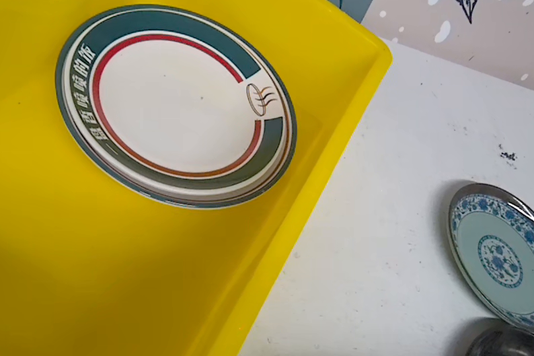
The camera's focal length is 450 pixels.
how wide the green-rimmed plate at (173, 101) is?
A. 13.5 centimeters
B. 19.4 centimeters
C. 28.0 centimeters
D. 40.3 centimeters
B
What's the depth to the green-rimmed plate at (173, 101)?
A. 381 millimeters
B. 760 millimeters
A
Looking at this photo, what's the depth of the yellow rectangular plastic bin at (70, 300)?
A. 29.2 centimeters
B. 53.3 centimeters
A
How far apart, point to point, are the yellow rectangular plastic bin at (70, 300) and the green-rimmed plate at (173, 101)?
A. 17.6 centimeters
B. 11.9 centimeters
A
